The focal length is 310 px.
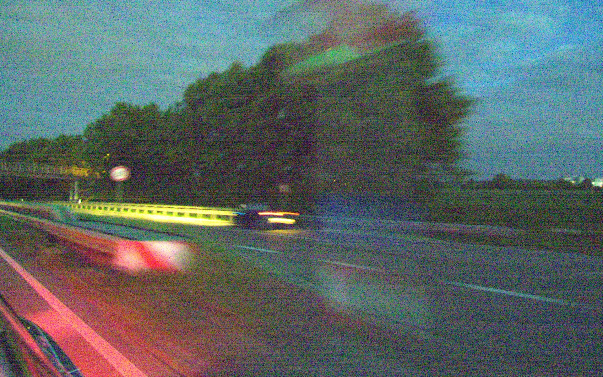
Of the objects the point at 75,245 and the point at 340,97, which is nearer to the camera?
the point at 340,97

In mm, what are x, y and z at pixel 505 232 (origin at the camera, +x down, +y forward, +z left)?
(1695, 12085, -8032)

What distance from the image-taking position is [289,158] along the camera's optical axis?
22625mm

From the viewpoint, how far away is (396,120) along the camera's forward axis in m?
15.2

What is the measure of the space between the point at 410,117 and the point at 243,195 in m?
17.5

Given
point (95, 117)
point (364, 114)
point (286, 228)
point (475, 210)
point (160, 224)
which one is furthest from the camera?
point (95, 117)

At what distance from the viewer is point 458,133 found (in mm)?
18486

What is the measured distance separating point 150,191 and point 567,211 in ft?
138

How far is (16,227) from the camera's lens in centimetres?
1079

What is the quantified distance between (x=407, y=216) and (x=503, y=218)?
451 cm

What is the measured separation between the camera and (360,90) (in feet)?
7.35

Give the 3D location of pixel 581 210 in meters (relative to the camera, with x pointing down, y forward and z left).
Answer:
(1.01, 14.48, -13.18)

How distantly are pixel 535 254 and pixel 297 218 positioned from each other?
8999 mm

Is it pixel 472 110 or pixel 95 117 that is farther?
pixel 95 117

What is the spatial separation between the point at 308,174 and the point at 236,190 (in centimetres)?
854

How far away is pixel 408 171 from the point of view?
56.5ft

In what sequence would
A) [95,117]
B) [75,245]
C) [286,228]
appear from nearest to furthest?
[75,245] < [286,228] < [95,117]

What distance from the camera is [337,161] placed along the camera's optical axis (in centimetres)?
1960

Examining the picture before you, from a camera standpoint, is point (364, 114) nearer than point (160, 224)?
Yes

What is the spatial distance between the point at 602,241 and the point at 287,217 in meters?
12.9

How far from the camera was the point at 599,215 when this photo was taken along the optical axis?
45.0 ft

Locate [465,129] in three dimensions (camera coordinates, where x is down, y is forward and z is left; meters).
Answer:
(-3.34, 18.63, -10.03)

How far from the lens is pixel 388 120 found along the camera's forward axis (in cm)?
1474
